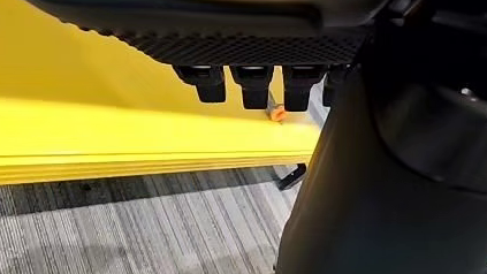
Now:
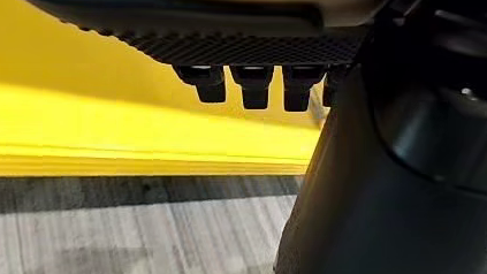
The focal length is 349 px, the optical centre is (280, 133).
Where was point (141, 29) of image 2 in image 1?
on the gripper
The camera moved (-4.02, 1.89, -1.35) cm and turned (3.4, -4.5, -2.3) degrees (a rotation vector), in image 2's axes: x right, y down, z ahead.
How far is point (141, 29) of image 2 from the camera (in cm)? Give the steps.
In image 1: it moves with the camera, so can't triangulate
Depth ≈ 7.1 cm
